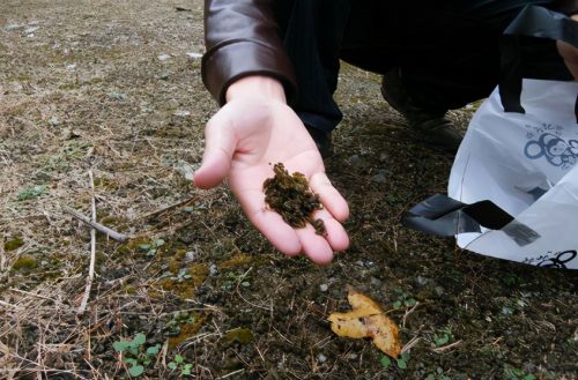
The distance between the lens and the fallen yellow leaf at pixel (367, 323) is 0.758 m.
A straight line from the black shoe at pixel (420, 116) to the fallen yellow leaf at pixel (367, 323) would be 0.502 m long.
